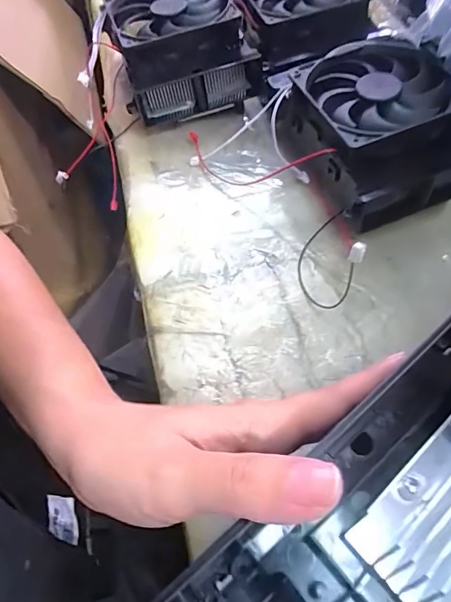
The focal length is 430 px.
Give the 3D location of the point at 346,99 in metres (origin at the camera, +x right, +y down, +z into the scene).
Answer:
(0.105, -0.173, 0.366)

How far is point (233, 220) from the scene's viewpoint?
401mm

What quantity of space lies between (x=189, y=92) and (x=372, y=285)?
0.905 ft

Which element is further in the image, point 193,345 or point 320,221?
point 320,221

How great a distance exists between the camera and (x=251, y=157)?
1.462 ft

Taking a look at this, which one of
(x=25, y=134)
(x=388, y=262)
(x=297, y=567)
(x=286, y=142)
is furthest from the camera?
(x=25, y=134)

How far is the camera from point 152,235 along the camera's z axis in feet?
1.284

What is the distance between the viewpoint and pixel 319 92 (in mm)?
377

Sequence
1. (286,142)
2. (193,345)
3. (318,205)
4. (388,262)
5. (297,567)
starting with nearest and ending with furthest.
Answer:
(297,567) → (193,345) → (388,262) → (318,205) → (286,142)

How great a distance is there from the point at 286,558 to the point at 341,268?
249mm

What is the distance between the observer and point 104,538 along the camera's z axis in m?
0.289

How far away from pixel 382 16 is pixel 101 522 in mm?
678

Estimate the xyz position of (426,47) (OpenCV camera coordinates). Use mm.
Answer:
(181, -228, 381)

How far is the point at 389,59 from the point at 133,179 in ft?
0.856

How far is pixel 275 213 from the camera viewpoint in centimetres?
40.3

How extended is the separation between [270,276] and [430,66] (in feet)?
0.752

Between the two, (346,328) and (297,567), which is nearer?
(297,567)

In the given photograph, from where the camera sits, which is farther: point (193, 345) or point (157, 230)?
point (157, 230)

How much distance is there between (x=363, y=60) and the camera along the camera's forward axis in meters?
0.384

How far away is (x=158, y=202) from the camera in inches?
16.46

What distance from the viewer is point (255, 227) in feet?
1.285

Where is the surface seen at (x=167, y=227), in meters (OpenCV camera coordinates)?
(-0.053, -0.067, 0.397)

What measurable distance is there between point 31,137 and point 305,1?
0.407 meters
